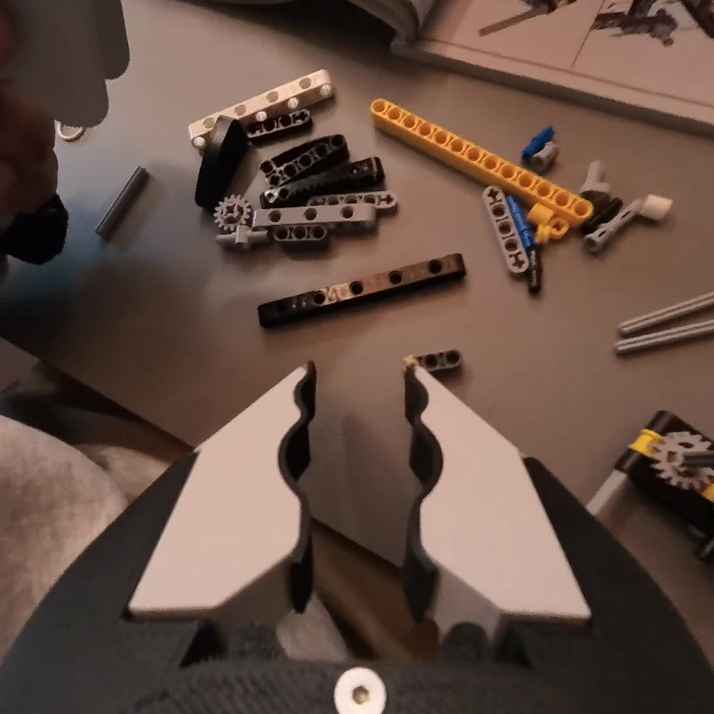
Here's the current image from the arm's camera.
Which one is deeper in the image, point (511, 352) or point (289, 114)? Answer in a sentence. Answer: It's point (289, 114).
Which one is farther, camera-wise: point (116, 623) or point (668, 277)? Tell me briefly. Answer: Point (668, 277), by depth.
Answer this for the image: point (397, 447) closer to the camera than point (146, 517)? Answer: No
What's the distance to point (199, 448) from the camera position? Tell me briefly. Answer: About 93 millimeters.
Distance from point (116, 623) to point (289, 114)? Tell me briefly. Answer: Close to 212 millimeters.
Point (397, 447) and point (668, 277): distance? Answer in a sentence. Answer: My estimate is 120 millimeters.
